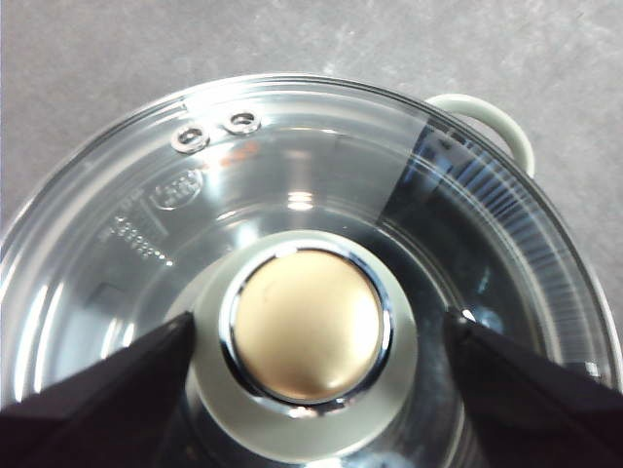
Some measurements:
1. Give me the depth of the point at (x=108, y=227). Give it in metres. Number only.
0.192
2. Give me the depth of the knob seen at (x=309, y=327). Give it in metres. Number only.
0.114
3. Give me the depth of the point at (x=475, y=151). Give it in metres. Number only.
0.206
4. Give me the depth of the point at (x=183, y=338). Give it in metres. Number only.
0.111
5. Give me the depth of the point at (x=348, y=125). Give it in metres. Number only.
0.211
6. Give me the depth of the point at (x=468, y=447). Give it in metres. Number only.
0.225
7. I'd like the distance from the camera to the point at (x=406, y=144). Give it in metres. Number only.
0.213
